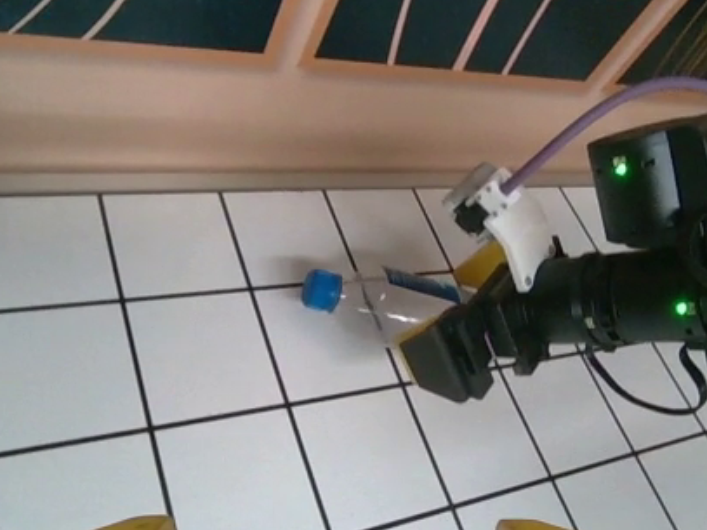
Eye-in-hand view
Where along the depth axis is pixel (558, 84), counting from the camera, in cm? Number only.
69.5
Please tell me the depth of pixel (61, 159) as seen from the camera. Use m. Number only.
0.539
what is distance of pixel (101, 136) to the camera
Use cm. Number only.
54.2
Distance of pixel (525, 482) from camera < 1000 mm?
Yes.
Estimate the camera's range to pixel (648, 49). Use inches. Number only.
27.6
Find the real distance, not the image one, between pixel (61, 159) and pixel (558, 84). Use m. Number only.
0.470
